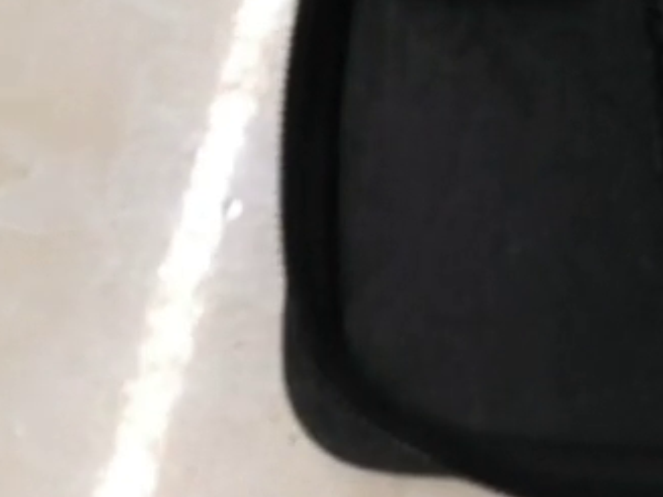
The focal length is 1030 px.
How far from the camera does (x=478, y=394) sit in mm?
149

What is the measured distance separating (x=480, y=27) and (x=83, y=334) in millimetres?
83

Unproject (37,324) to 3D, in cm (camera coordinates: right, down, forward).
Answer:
(-5.1, 1.3, 17.4)

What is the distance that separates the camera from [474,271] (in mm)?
152

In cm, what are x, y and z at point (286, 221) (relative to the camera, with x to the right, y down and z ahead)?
(-0.7, -0.4, 14.9)

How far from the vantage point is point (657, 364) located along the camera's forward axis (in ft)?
0.483

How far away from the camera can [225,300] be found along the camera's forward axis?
0.170 meters

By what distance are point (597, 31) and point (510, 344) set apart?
0.165 ft

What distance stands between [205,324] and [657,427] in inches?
2.89

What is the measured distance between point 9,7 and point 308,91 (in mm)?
70

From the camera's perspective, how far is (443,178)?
0.155 m

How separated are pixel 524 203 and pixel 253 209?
4.6cm

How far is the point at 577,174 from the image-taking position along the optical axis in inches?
6.02

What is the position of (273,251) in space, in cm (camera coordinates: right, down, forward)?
(-1.0, 0.1, 17.0)

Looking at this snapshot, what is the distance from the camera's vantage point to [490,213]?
0.153 meters

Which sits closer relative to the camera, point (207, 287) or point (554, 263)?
point (554, 263)

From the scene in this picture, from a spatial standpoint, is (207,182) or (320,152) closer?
(320,152)

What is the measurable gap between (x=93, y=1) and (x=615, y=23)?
0.093 meters

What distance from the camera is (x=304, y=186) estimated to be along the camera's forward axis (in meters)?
0.152

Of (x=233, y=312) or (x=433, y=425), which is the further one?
(x=233, y=312)

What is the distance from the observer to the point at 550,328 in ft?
0.490
